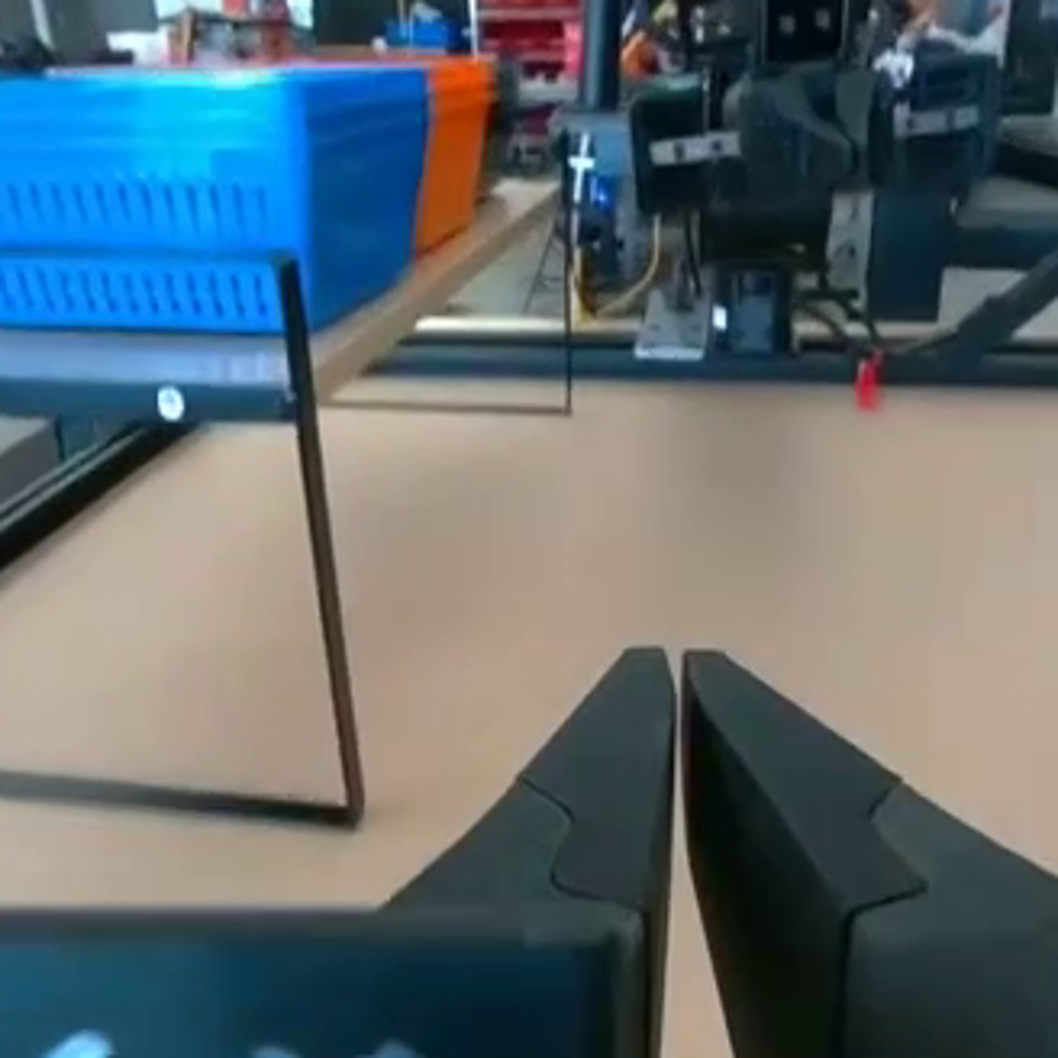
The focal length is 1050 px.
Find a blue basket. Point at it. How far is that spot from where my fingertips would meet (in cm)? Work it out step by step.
Where the fingertips would meet: at (676, 692), depth ≈ 11.0 cm
Blue basket: at (108, 162), depth ≈ 28.5 cm
Forward = object depth - fingertip depth = 28.5 - 11.0 = 17.5 cm
Right of the fingertips ≈ -13.9 cm
Down from the fingertips ≈ -11.4 cm
Distance = sqrt(forward^2 + right^2 + down^2) = sqrt(17.5^2 + (-13.9)^2 + (-11.4)^2) = 25.1 cm
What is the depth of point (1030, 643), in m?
0.347
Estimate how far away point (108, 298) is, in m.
0.304
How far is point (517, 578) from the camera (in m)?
0.389
